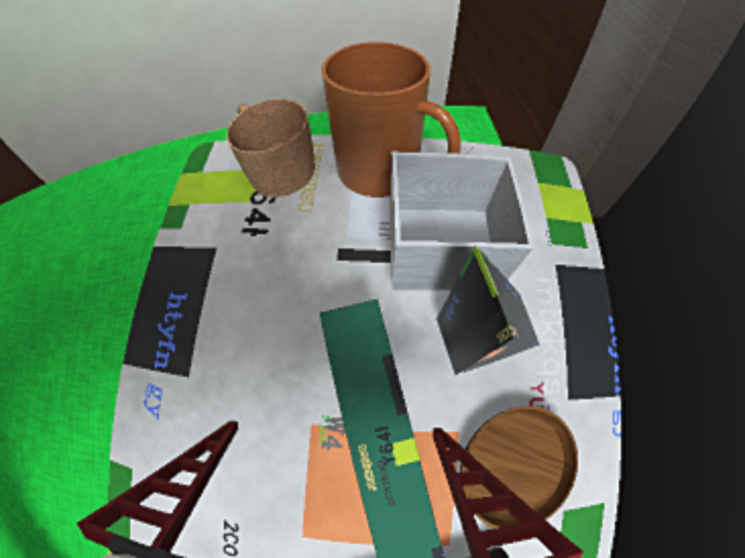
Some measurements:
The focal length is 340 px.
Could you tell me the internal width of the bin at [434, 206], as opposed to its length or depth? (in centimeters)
7.0 cm

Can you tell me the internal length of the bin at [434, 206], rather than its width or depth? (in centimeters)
8.2 cm

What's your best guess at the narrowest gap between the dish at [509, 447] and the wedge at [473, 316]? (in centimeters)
3.5 cm

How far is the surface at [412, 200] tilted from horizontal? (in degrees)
87°

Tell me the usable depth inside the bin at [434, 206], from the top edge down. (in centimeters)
6.7 cm

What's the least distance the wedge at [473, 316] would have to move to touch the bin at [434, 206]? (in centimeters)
0.8 cm

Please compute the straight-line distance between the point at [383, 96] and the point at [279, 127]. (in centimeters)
14.5 cm

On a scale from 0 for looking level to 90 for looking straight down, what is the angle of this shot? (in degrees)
67°

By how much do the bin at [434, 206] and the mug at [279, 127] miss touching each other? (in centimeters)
7.8 cm

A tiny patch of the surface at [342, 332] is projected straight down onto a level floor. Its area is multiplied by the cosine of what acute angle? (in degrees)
0°

